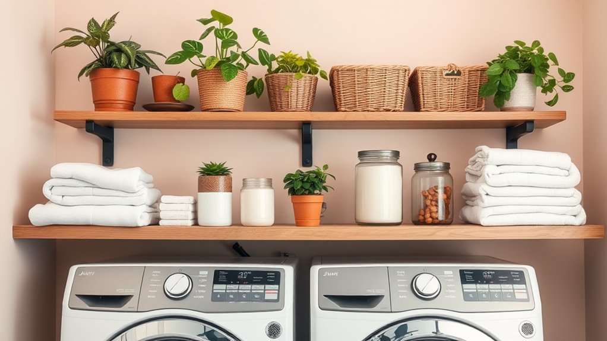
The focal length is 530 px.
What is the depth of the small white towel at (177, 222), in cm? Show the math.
Edges: (158, 222), (195, 223)
Physical span ≈ 11.7 cm
Span in the image = √((195 − 158)² + (223 − 222)²) = 37 px
Depth = focal length × physical span ÷ span in the image = 530 × 11.7 ÷ 37 = 167.6 cm
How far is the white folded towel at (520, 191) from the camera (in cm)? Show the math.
Edges: (462, 186), (580, 193)
Physical span ≈ 36.0 cm
Span in the image = √((580 − 462)² + (193 − 186)²) = 118 px
Depth = focal length × physical span ÷ span in the image = 530 × 36.0 ÷ 118 = 161.7 cm
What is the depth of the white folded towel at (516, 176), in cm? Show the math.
Edges: (466, 178), (580, 176)
Physical span ≈ 34.9 cm
Span in the image = √((580 − 466)² + (178 − 176)²) = 114 px
Depth = focal length × physical span ÷ span in the image = 530 × 34.9 ÷ 114 = 162.3 cm
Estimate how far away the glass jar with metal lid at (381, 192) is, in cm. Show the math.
Edges: (378, 149), (378, 225)
Physical span ≈ 23.7 cm
Span in the image = 225 − 149 = 76 px
Depth = focal length × physical span ÷ span in the image = 530 × 23.7 ÷ 76 = 165.3 cm
